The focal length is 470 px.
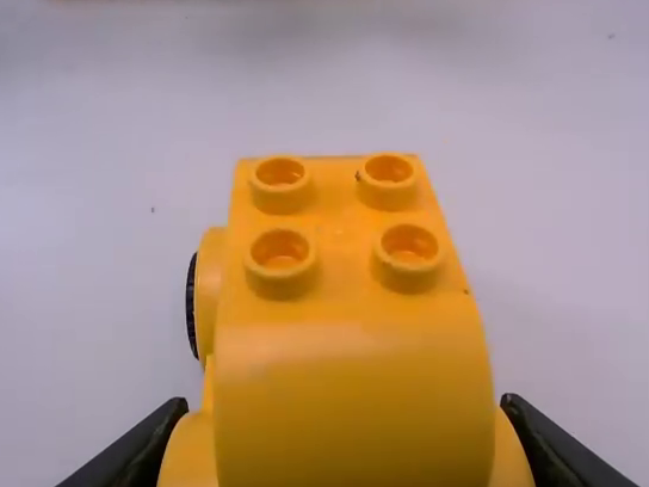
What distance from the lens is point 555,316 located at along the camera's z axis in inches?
5.25

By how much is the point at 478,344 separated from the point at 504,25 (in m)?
0.310

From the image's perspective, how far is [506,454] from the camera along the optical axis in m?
0.068

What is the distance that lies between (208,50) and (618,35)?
25.8cm

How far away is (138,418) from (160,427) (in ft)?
0.141

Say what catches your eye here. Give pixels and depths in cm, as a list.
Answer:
- yellow taxi (342, 353): 5.5 cm

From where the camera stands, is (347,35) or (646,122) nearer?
(646,122)

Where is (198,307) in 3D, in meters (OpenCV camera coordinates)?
(-0.025, 0.013, 0.094)

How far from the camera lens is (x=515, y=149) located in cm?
19.8

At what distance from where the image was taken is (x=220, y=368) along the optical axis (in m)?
0.055

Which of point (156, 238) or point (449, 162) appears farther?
point (449, 162)

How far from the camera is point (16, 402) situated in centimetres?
11.9

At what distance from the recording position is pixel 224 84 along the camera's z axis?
0.812 ft

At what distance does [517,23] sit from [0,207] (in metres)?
0.312

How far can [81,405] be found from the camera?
0.118 meters

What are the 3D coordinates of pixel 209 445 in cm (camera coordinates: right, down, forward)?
(-1.8, 3.2, 7.3)

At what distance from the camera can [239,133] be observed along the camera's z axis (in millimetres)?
211
